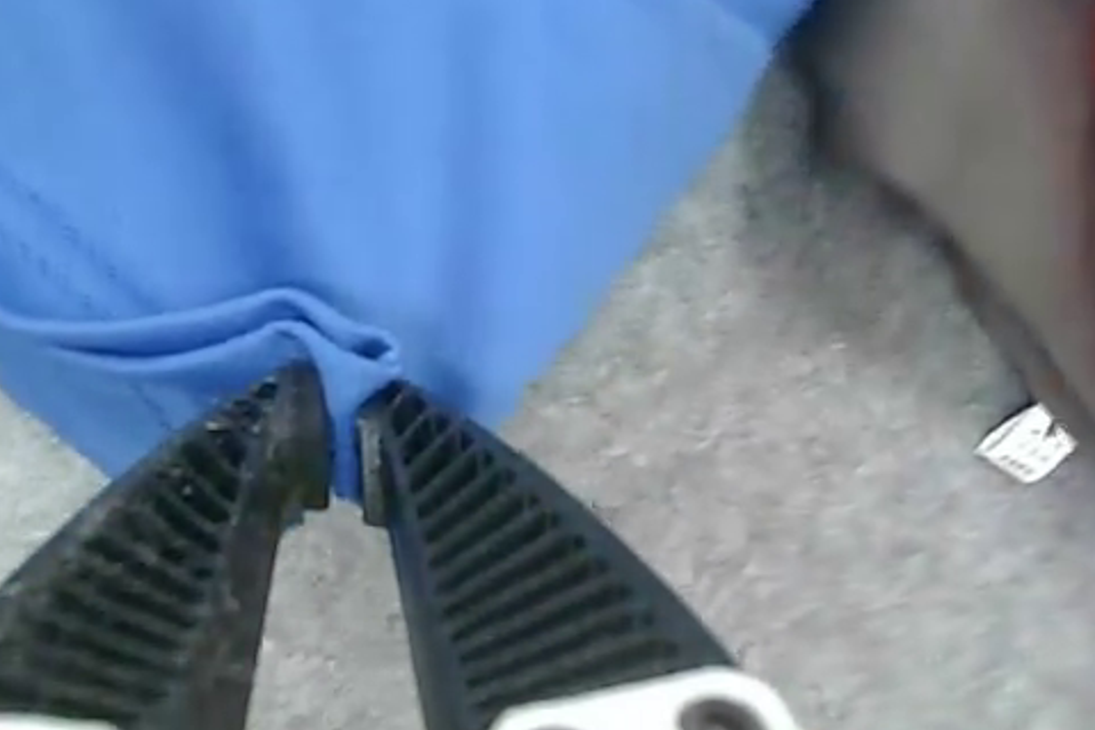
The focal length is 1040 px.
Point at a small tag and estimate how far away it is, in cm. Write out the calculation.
Position in the image: (1027, 445)
Endpoints: (1001, 471), (1054, 417)
Span in the image = sqrt((1054 - 1001)^2 + (471 - 417)^2) = 76 px
Physical span: about 1.4 cm
Depth = focal length * physical span / span in the image = 1040 * 1.4 / 76 = 19.2 cm
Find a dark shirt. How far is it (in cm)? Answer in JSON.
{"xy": [958, 159], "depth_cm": 14.4}
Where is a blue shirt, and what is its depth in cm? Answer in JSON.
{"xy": [275, 21], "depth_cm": 13.6}
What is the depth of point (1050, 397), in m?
0.191
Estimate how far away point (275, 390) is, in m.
0.130
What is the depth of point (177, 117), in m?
0.138
